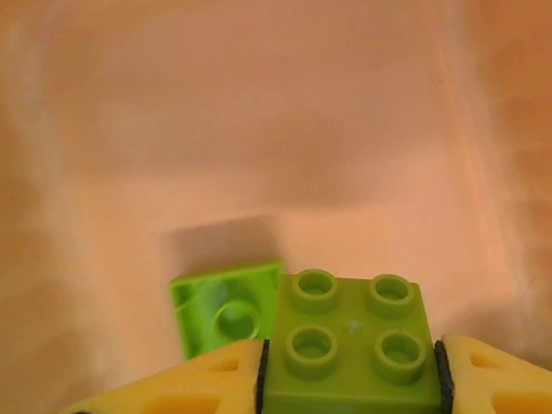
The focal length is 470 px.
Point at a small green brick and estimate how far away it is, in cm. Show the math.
Location: (351, 379)
Opposite edges: (267, 363), (437, 374)
Size in the image = √((437 − 267)² + (374 − 363)²) = 170 px
True size ≈ 2.8 cm
Distance = focal length × true size / size in the image = 470 × 2.8 / 170 = 7.7 cm
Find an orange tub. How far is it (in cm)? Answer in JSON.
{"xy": [434, 92], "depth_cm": 14.3}
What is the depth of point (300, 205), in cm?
14.4
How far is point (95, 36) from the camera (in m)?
0.134
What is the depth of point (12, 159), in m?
0.129
